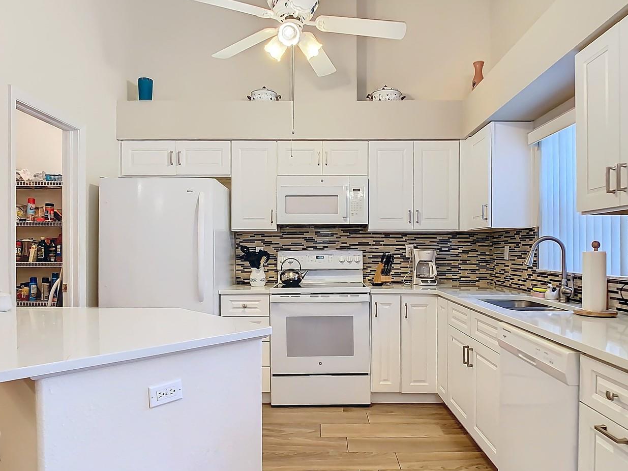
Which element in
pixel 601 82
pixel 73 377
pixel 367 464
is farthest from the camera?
pixel 367 464

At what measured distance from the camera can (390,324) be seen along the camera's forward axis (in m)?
3.27

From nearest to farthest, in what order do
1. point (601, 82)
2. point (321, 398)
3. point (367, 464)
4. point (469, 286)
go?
point (601, 82) < point (367, 464) < point (321, 398) < point (469, 286)

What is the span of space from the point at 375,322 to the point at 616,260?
1600 mm

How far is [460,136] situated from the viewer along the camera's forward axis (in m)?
3.53

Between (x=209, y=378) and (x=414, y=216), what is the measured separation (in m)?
2.46

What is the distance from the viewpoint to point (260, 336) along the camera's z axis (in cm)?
164

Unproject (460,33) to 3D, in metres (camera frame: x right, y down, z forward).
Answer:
(1.28, -1.76, 3.95)

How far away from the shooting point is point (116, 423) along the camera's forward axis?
49.6 inches

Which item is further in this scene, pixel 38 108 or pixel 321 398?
pixel 321 398

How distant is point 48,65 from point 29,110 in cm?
33

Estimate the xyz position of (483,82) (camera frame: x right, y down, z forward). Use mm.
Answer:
(1165, -1041, 3069)

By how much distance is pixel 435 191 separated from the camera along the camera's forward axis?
3.56m

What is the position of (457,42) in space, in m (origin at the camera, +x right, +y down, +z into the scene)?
(1.26, -1.68, 3.95)

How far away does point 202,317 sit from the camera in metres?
1.90

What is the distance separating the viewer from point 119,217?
3.02m

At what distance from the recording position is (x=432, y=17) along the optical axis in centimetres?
397

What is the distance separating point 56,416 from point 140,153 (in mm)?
2754

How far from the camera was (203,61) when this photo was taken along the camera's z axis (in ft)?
13.0

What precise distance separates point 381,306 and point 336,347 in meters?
0.45

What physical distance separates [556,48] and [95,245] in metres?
3.05

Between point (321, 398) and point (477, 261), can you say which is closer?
point (321, 398)
